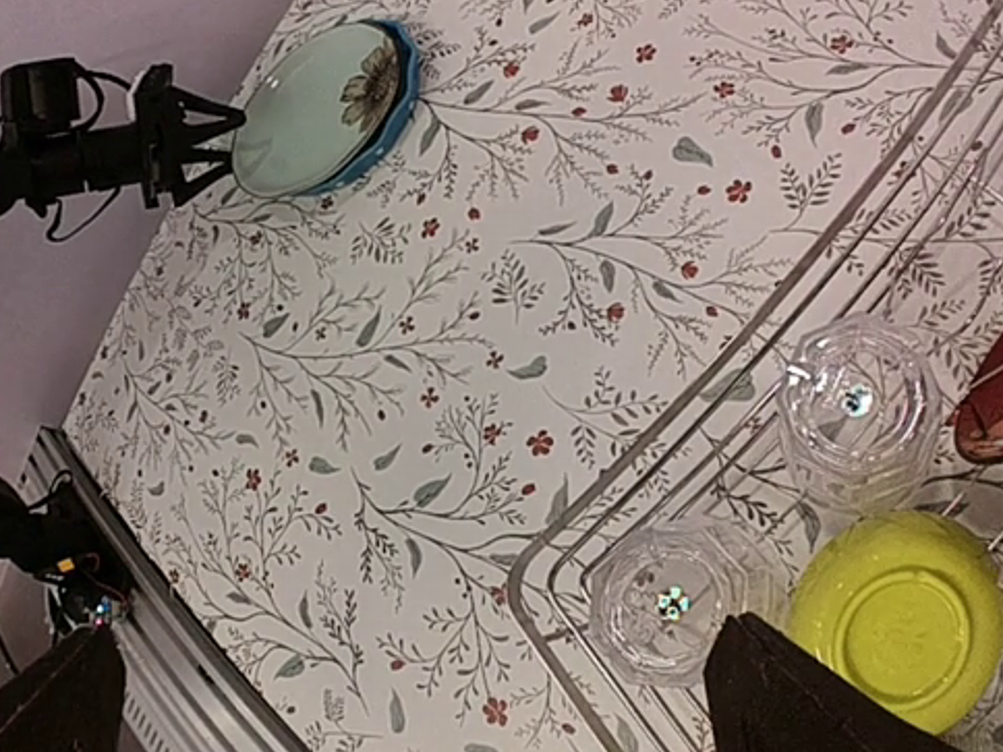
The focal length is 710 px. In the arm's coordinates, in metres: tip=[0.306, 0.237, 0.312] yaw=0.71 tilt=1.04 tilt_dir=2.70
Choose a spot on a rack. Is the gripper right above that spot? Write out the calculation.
Rack: pixel (943, 241)
Spot straight below the gripper: (702, 629)
Error right in the picture ≈ 0.155 m
Error up in the picture ≈ 0.174 m
Picture right, in the arm's axes = (cos(yaw), sin(yaw)) = (cos(0.71), sin(0.71)) = (0.758, 0.652)
Picture up, in the arm's axes = (-sin(yaw), cos(yaw)) = (-0.652, 0.758)
Move = error right × picture right + error up × picture up = 0.155 × (0.758, 0.652) + 0.174 × (-0.652, 0.758) = (0.004, 0.233) m
Goal = tip + move = (0.306, 0.237) + (0.004, 0.233) = (0.310, 0.470) m
Length of the move = √(0.004² + 0.233²) = 0.233 m
Lined up (within 0.02 m)? 0.233 ≥ 0.02, so no
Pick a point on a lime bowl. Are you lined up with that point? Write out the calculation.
Lime bowl: pixel (896, 608)
Spot straight below the gripper: (702, 629)
Error right in the picture ≈ 0.076 m
Error up in the picture ≈ -0.007 m (measured parallel to the ground, though from here the point appears above the landing spot)
Picture right, in the arm's axes = (cos(yaw), sin(yaw)) = (cos(0.71), sin(0.71)) = (0.758, 0.652)
Picture up, in the arm's axes = (-sin(yaw), cos(yaw)) = (-0.652, 0.758)
Move = error right × picture right + error up × picture up = 0.076 × (0.758, 0.652) + (-0.007) × (-0.652, 0.758) = (0.062, 0.044) m
Goal = tip + move = (0.306, 0.237) + (0.062, 0.044) = (0.368, 0.281) m
Length of the move = √(0.062² + 0.044²) = 0.076 m
Lined up (within 0.02 m)? 0.076 ≥ 0.02, so no
